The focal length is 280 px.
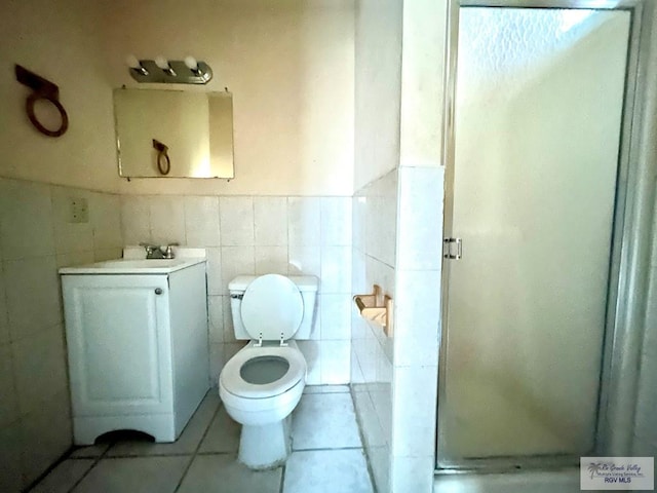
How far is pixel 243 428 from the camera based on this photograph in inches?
50.0

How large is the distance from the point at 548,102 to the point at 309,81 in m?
1.23

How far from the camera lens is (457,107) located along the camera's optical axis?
940mm

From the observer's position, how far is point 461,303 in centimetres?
101

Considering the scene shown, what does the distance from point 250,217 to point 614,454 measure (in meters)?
1.94

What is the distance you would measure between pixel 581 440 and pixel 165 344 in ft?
5.84

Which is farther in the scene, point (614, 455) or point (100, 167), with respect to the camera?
point (100, 167)

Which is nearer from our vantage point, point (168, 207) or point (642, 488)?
point (642, 488)

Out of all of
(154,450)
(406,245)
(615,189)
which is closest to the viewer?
(406,245)

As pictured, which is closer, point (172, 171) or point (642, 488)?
point (642, 488)

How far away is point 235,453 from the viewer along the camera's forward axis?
1.31m

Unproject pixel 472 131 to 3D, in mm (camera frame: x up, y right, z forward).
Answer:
(387, 488, 954)

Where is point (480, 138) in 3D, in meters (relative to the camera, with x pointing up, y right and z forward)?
(0.37, 0.52, 0.96)

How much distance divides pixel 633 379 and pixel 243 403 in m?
1.44

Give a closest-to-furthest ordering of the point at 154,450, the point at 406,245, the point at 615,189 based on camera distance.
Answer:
the point at 406,245 → the point at 615,189 → the point at 154,450

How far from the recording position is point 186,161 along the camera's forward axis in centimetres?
171

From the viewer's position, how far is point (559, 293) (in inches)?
40.7

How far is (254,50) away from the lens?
5.44 ft

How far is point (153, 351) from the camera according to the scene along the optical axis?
1333 mm

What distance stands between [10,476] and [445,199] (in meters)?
1.88

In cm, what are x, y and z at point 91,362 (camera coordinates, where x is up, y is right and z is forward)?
(-54, -111, 133)

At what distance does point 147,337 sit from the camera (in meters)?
1.33

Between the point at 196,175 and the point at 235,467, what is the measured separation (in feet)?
5.03
